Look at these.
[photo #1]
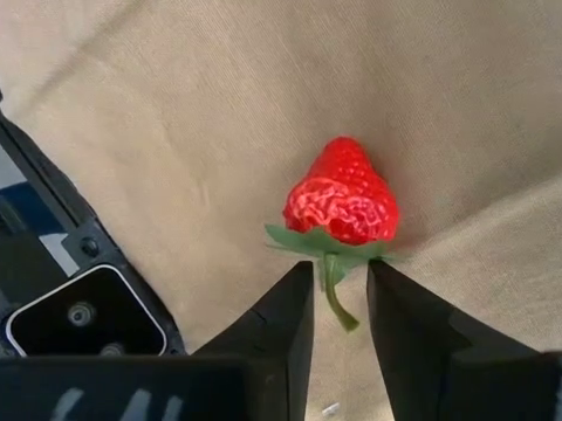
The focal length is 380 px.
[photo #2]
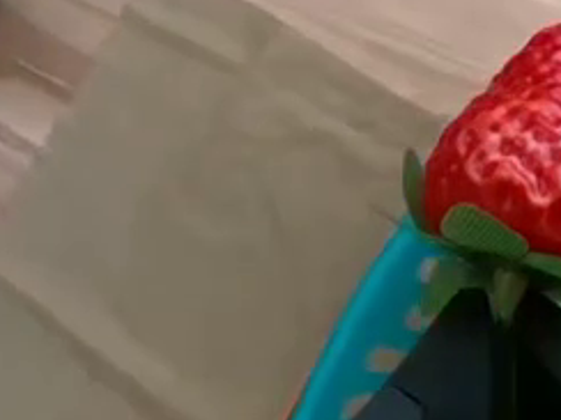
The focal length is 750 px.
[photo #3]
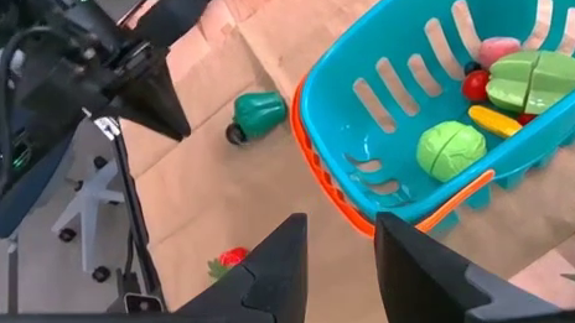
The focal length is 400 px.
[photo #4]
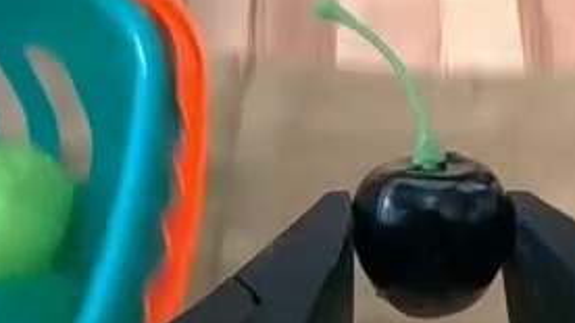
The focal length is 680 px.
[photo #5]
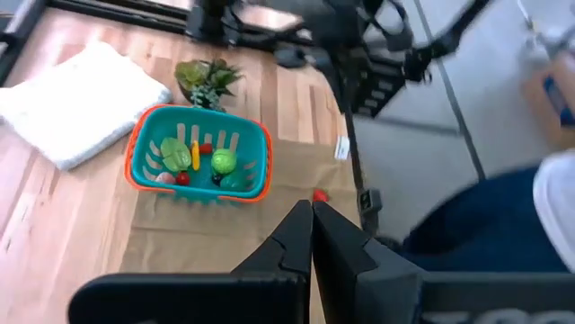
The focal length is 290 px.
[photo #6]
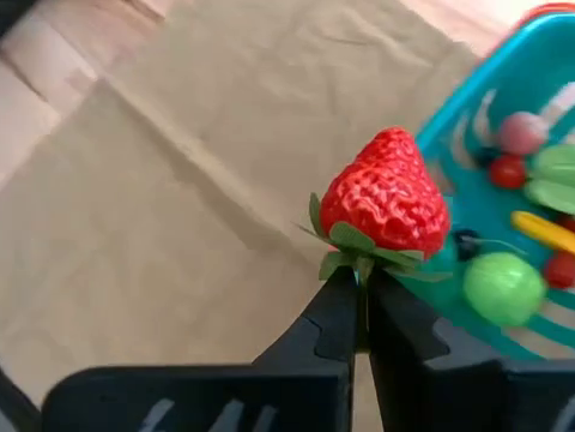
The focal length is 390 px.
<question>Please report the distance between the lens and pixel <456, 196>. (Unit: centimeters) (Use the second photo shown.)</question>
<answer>about 10.0 centimeters</answer>
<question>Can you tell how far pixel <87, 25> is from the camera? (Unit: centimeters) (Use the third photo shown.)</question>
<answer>about 26.6 centimeters</answer>
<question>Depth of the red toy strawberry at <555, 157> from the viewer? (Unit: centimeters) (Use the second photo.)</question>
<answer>about 9.5 centimeters</answer>
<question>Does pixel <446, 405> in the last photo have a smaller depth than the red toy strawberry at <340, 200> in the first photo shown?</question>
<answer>yep</answer>
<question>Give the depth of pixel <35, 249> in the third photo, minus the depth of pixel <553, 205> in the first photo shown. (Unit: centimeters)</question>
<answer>209.8 centimeters</answer>
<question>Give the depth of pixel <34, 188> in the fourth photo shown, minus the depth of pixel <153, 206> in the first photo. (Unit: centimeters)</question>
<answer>9.6 centimeters</answer>
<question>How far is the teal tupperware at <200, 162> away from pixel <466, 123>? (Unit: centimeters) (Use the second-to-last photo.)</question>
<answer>about 235.7 centimeters</answer>
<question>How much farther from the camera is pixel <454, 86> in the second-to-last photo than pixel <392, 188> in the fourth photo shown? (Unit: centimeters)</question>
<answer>236.7 centimeters</answer>
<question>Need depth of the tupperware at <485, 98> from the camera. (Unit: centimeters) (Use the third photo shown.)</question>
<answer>about 33.0 centimeters</answer>
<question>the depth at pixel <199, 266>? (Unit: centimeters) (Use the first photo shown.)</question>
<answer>about 15.6 centimeters</answer>
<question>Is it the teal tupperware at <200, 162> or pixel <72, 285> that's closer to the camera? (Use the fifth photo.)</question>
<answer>pixel <72, 285></answer>
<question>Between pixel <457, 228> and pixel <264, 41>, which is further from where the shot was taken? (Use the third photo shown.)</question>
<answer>pixel <264, 41></answer>
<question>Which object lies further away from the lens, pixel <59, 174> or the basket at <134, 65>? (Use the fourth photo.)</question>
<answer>pixel <59, 174></answer>
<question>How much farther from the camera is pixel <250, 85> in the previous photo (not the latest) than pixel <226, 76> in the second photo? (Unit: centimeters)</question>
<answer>22.1 centimeters</answer>
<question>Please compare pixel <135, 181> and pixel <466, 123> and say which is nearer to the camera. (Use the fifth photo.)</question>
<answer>pixel <135, 181></answer>
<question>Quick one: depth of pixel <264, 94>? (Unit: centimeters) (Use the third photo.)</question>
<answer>about 44.8 centimeters</answer>
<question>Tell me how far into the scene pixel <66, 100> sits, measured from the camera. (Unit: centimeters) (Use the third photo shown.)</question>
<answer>about 28.3 centimeters</answer>
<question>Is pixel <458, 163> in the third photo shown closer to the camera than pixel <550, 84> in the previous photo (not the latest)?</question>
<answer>yep</answer>
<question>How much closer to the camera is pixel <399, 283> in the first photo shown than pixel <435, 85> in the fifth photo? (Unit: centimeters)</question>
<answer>231.0 centimeters</answer>
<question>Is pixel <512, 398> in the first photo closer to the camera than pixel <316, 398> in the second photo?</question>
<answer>yep</answer>
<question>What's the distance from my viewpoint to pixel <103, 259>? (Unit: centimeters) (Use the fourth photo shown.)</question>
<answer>about 18.0 centimeters</answer>
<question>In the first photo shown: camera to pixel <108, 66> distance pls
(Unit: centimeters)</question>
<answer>about 14.3 centimeters</answer>
